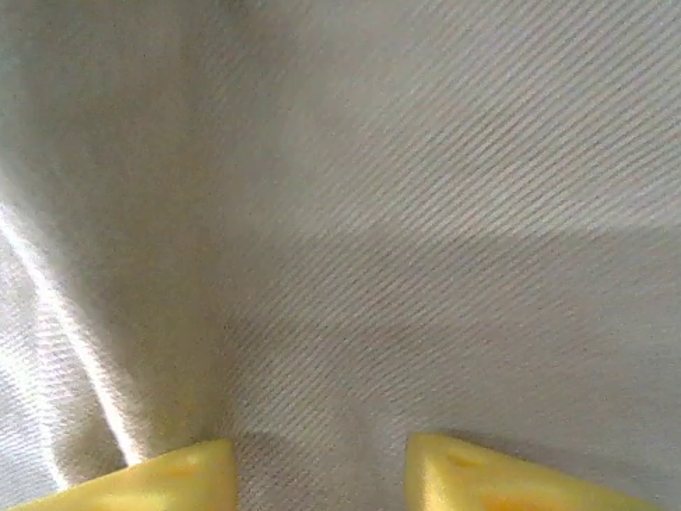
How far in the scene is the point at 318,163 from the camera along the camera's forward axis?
0.301 feet

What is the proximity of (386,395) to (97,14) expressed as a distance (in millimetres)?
79

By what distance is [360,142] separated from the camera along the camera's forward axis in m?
0.089

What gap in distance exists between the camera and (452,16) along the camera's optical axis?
0.080m

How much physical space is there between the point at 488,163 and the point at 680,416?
5.4 cm

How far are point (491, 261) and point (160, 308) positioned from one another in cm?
5.5

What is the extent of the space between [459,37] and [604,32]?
0.020m

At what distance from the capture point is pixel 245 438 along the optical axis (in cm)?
10.6

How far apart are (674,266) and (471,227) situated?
0.031 m

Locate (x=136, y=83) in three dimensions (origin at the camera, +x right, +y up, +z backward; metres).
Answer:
(-0.031, 0.026, -0.081)

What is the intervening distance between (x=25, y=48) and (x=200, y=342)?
0.174ft

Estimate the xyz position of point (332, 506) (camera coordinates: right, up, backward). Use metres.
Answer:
(-0.002, -0.051, -0.111)

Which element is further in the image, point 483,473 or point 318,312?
point 318,312

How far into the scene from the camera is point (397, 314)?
0.320ft

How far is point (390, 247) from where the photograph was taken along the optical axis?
0.307 feet

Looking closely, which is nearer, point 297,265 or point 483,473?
point 483,473

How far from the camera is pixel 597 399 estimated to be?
95mm

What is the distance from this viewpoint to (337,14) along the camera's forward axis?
8.4 centimetres

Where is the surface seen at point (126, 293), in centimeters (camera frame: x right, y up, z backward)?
(-3.4, -0.6, -8.6)

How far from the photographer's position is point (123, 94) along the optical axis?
79 mm
